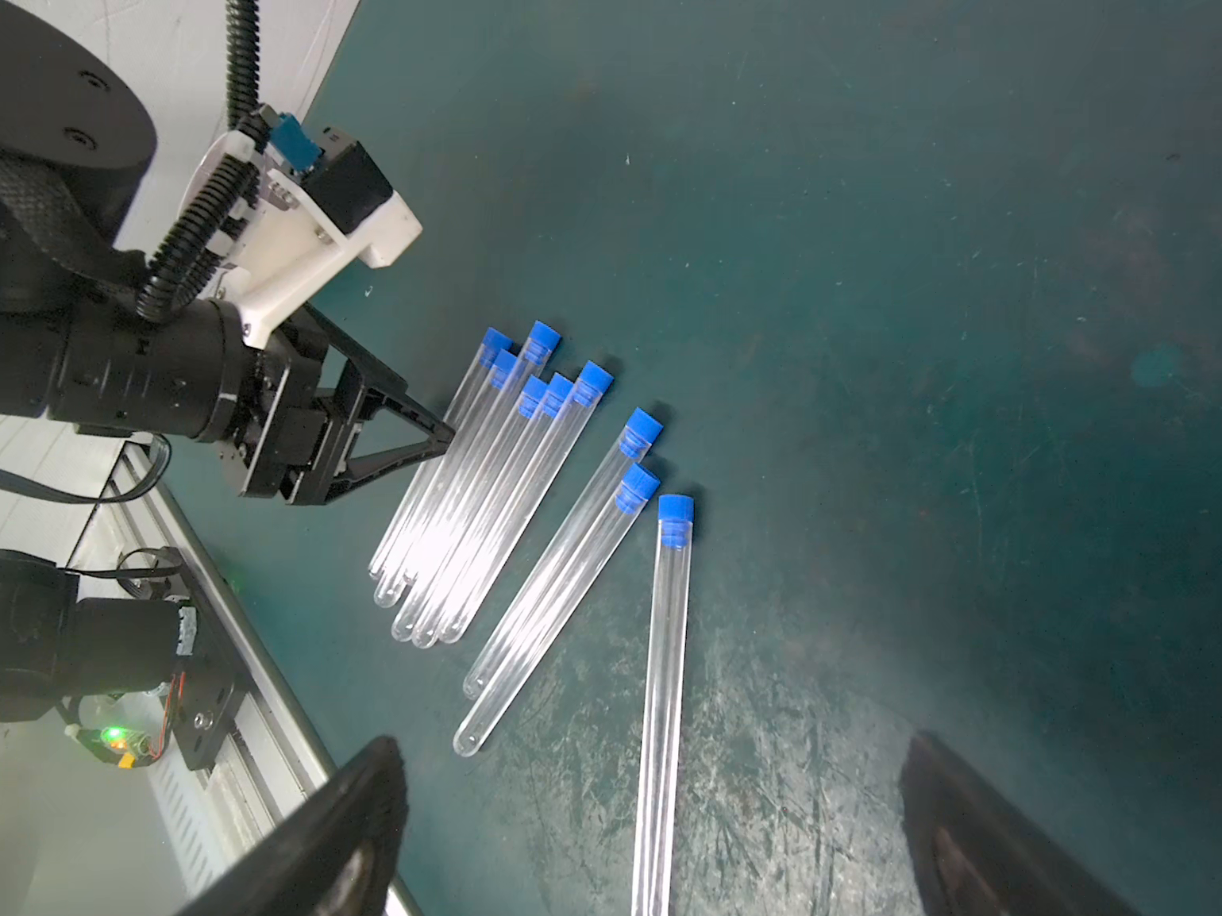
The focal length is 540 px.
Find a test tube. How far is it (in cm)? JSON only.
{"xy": [614, 521], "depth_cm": 25.8}
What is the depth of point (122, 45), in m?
0.481
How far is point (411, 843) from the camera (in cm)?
27.2
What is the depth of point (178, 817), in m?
0.370
